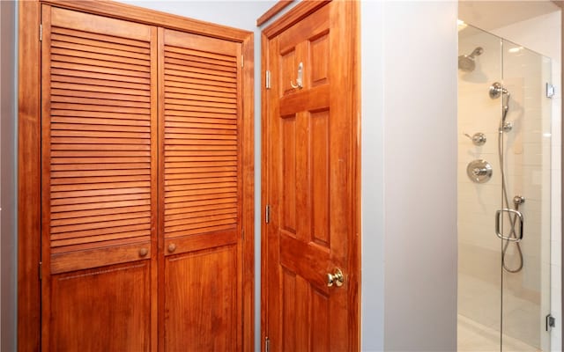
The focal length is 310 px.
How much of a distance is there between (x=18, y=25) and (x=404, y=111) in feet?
4.82

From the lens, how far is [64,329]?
1.28 m

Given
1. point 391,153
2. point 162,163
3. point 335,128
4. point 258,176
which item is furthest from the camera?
point 258,176

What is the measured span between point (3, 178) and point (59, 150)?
0.23m

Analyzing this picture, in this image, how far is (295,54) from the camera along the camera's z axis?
143 centimetres

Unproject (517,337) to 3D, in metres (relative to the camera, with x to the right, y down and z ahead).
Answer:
(1.73, 1.18, 2.25)

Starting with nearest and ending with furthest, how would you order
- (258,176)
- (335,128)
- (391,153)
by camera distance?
1. (391,153)
2. (335,128)
3. (258,176)

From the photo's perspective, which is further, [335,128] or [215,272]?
[215,272]

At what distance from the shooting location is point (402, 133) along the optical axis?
3.39ft

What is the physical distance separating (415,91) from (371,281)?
2.22 feet

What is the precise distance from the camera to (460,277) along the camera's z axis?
8.25ft

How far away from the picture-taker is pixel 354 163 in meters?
1.10

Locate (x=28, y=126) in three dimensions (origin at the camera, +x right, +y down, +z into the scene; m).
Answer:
(-0.98, -0.19, 1.19)

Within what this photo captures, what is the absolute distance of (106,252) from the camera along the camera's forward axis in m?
1.35

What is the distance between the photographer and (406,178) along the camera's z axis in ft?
3.43

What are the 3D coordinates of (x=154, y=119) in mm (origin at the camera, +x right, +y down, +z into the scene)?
(-591, -264, 1427)

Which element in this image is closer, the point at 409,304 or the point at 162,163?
the point at 409,304

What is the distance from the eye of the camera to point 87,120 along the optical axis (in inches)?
51.3

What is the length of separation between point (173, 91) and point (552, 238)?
2.46 metres

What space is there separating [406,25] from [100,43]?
1236 millimetres

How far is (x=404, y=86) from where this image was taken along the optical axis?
104cm

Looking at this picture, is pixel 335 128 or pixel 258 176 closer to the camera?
pixel 335 128

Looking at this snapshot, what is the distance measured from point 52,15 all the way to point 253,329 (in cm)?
175
